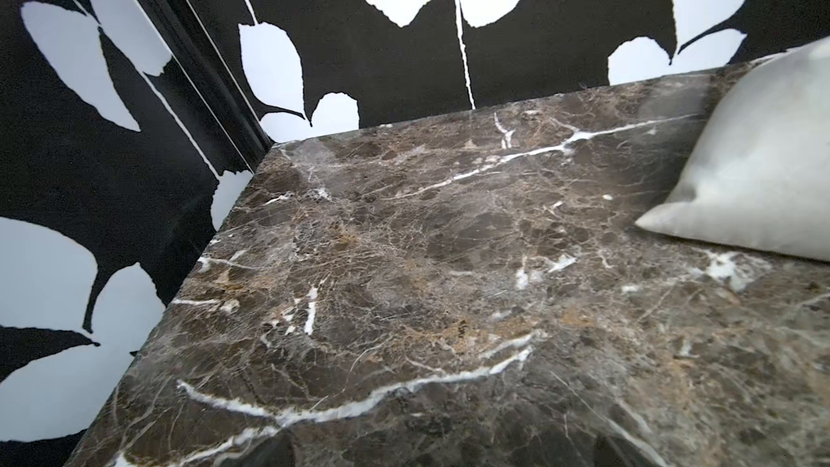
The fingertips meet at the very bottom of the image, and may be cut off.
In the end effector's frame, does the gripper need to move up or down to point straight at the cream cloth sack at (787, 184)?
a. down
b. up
b.
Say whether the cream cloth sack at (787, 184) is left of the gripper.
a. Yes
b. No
b.
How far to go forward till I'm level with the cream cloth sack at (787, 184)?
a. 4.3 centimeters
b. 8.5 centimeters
b.
